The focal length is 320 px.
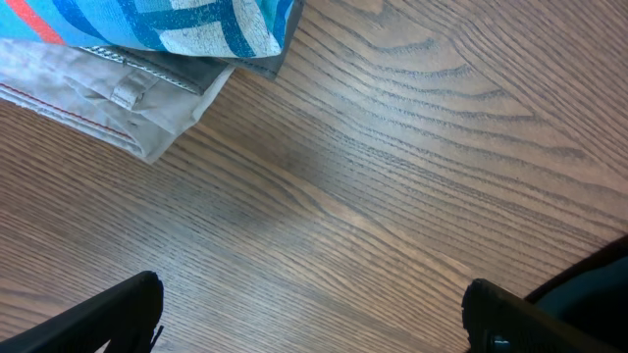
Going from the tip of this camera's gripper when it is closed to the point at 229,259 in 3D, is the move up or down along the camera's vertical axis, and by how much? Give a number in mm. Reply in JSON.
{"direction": "down", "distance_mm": 25}

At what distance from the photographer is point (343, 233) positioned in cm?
23.2

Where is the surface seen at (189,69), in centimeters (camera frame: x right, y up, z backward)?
(-6.2, 5.3, -15.6)

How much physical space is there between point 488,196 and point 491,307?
17.6cm

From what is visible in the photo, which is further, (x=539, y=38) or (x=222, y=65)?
(x=539, y=38)

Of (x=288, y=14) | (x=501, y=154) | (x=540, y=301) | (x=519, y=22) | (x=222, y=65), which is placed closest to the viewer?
(x=288, y=14)

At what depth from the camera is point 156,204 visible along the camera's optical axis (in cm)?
21.3

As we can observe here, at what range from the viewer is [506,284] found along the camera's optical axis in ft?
0.85

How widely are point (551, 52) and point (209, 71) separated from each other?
221 mm

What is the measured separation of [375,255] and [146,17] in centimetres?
20.1

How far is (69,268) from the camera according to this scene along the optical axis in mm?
219

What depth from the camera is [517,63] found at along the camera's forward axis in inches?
8.35

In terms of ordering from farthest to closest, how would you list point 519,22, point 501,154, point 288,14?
point 501,154, point 519,22, point 288,14

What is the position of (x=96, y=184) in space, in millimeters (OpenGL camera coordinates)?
(-143, -5, -206)

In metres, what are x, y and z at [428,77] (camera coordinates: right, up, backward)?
(0.074, 0.066, -0.209)

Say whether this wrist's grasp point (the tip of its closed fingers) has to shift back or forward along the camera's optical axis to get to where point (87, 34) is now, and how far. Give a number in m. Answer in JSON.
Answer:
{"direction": "forward", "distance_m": 0.024}

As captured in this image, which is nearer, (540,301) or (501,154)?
(501,154)

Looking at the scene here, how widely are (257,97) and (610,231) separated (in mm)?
296

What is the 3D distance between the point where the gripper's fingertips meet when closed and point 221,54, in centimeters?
9.6

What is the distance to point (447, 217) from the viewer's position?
9.31 inches

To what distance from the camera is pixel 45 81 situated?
17.1 centimetres

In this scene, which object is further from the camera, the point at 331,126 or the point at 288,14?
the point at 331,126

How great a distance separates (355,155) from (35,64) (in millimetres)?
189

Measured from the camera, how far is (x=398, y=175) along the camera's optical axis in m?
0.22

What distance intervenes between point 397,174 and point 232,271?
138 millimetres

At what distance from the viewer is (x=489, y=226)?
0.24 metres

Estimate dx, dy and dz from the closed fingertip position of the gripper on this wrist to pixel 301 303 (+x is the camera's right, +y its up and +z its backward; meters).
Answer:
(-0.009, -0.063, -0.148)
